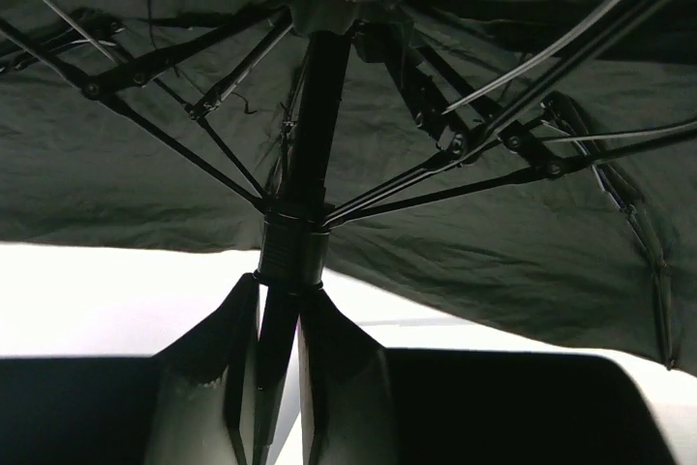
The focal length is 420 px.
The distance from the fingertips to the black cylindrical runner at column 290, row 250 is 0.025 meters.
